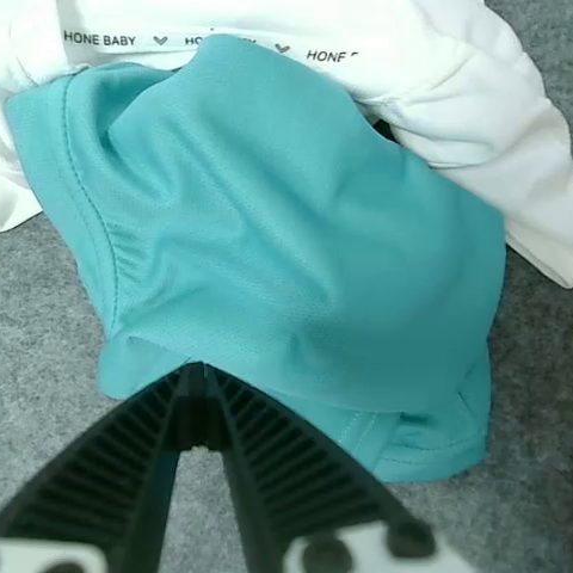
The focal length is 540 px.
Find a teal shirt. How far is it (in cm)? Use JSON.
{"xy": [252, 235], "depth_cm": 17.5}
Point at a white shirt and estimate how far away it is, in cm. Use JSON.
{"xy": [437, 68], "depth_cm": 18.2}
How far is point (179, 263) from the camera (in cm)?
20.4
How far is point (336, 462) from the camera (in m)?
0.09
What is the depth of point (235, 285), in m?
0.19
